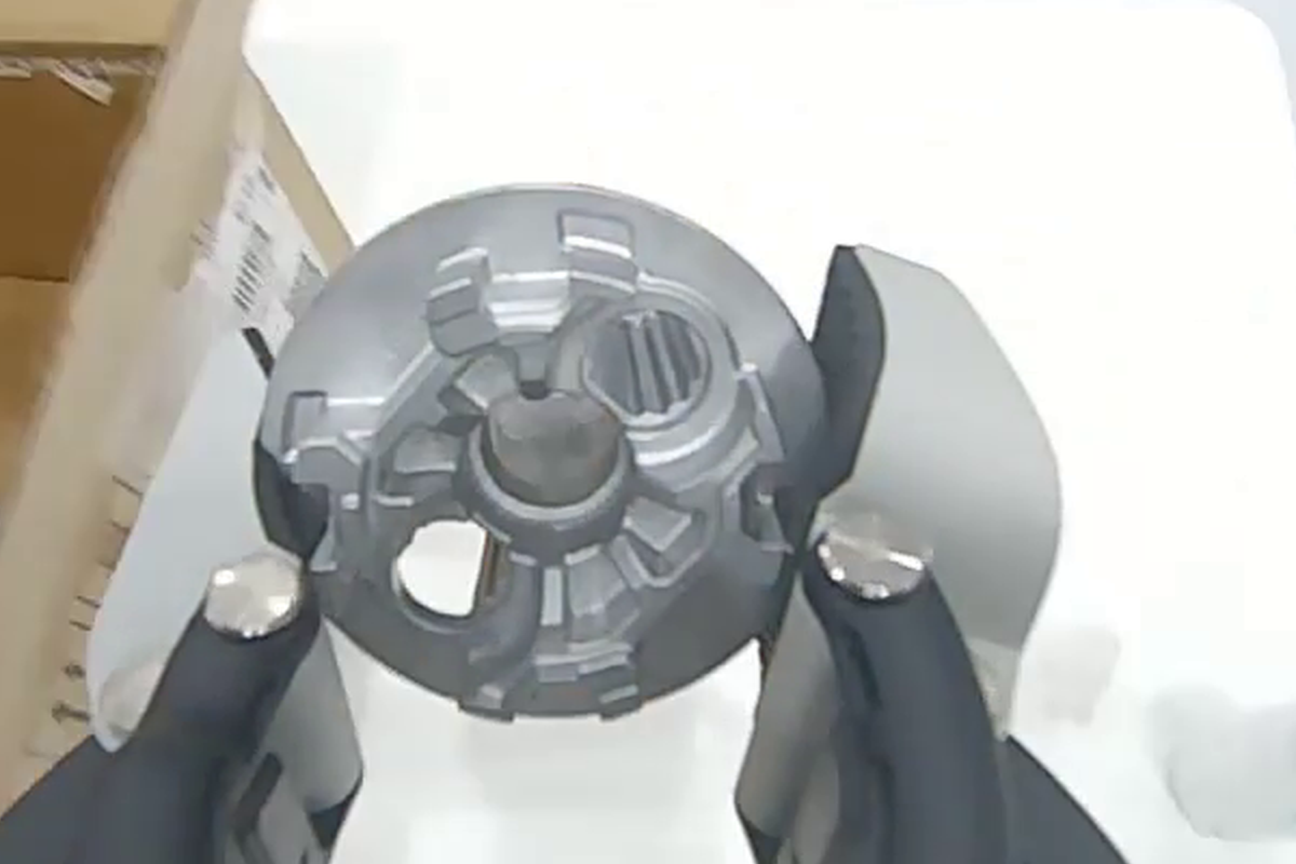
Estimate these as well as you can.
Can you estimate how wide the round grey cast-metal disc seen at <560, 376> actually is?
5.1 cm.
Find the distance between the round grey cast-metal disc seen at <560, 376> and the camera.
10.1 cm.
